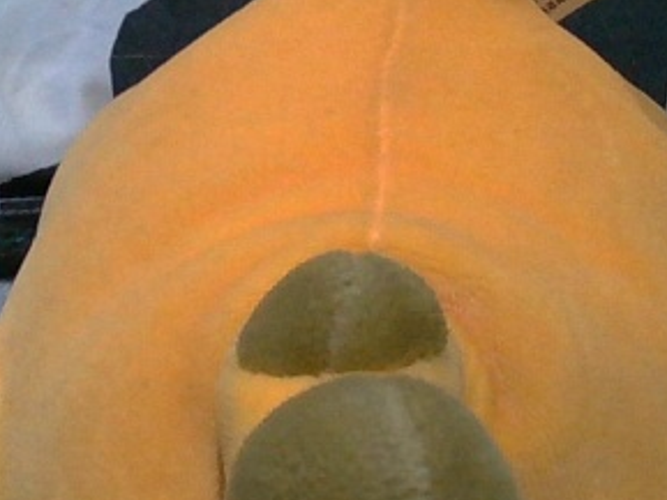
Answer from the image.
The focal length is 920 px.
(1) Depth to the toy at [391, 160], please. Answer in inches.
Solution: 5.1
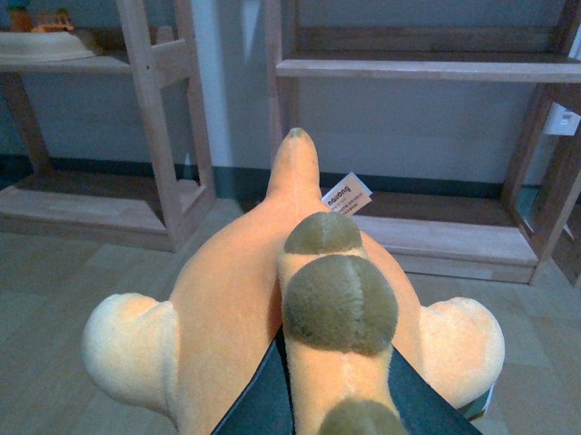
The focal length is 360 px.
(2) Depth to the orange plush toy at [228, 300], please. Answer in inches.
Solution: 5.0
